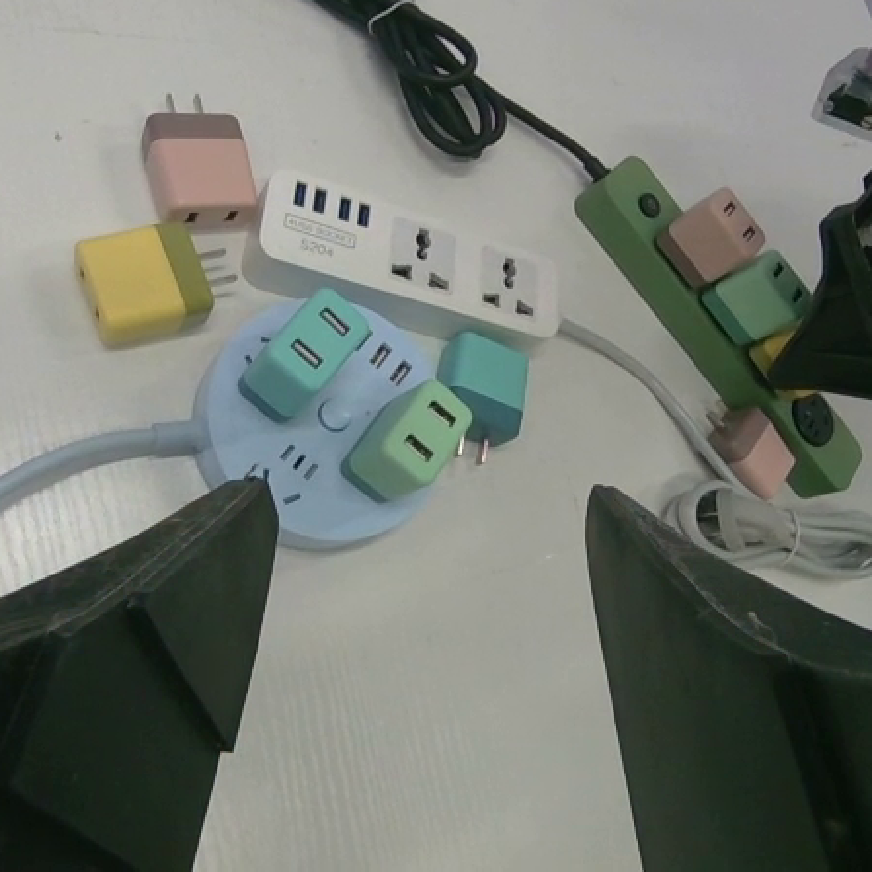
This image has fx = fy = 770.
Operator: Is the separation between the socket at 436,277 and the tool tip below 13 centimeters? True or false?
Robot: false
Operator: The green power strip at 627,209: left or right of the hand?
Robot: right
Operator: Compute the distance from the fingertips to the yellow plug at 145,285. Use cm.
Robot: 20.6 centimeters
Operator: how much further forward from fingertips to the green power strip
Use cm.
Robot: 29.3 centimeters
